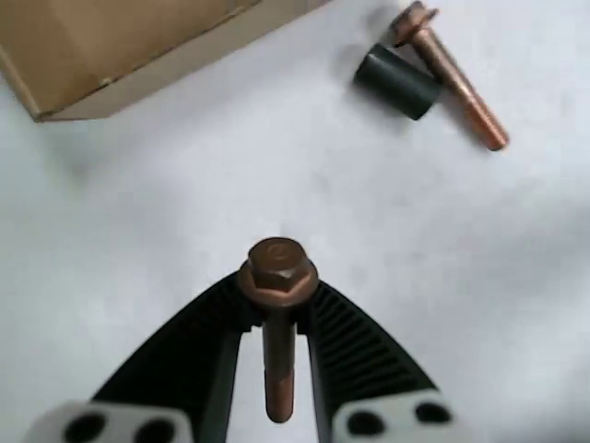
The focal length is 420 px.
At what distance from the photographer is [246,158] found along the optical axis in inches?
7.74

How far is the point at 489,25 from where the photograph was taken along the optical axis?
0.179 metres

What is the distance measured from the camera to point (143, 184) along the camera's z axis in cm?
20.1

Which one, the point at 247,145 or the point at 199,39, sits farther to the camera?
the point at 247,145

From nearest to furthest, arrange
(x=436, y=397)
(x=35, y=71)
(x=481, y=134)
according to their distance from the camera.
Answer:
(x=436, y=397) < (x=35, y=71) < (x=481, y=134)

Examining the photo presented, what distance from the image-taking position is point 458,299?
21.1cm

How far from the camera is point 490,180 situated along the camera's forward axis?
0.196 m

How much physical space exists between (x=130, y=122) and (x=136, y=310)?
0.095m

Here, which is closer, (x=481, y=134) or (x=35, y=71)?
(x=35, y=71)

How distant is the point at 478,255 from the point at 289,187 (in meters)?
0.098

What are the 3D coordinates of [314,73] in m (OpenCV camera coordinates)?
(0.009, -0.066, 0.186)

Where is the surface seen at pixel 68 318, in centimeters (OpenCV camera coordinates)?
(-11.9, 5.1, 21.9)

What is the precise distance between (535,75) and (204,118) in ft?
0.488

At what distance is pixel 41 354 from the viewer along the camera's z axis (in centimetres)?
22.5

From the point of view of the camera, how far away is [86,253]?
210 millimetres

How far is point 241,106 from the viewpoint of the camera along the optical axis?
19.1 cm

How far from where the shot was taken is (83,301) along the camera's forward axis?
0.217m

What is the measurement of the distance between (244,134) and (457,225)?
0.364 feet

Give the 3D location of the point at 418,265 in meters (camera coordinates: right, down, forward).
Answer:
(0.061, 0.022, 0.207)

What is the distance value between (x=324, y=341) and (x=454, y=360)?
0.482ft

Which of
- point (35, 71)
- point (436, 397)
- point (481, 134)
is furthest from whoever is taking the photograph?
point (481, 134)

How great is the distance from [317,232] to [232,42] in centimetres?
9.3

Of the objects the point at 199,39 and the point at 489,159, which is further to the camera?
the point at 489,159
